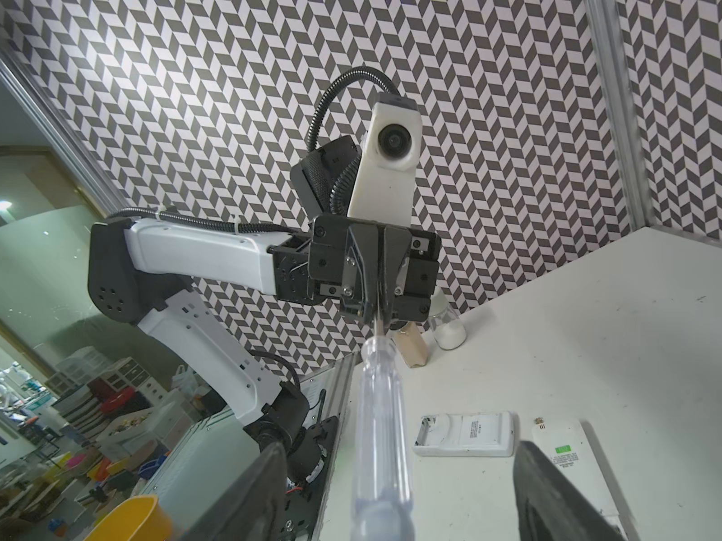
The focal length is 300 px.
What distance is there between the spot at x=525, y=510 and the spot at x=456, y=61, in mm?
668 millimetres.

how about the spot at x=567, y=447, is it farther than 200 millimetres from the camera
Yes.

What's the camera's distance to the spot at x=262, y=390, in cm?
45.5 centimetres.

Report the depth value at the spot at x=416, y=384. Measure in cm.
54.8 centimetres.

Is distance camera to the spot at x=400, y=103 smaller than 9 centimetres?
No.

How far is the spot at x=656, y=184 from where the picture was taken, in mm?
544 millimetres.

